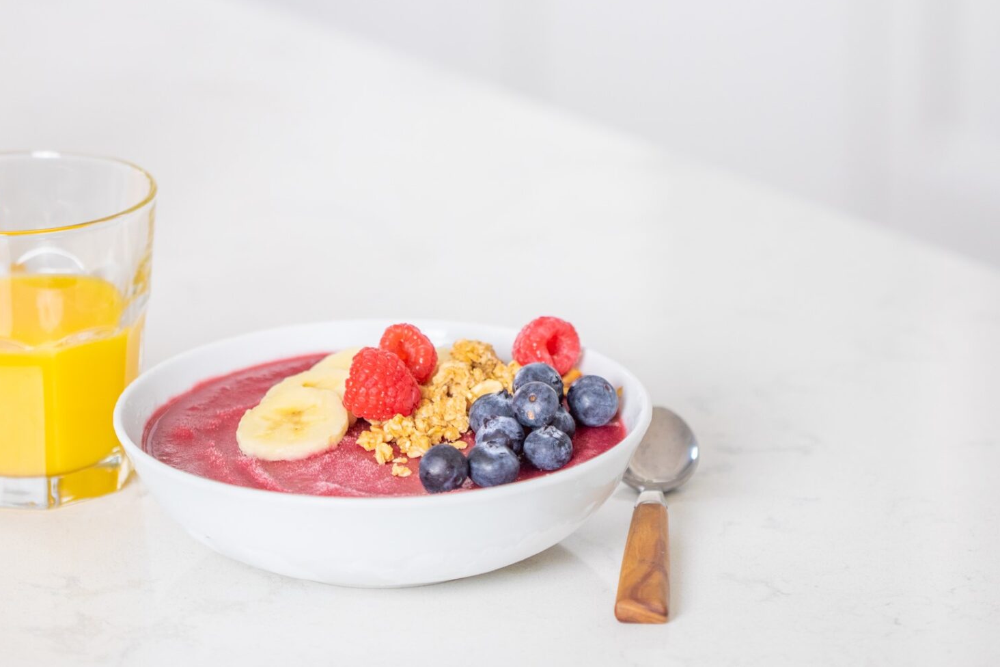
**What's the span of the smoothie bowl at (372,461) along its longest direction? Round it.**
approximately 15cm

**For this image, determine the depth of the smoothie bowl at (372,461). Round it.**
approximately 89cm

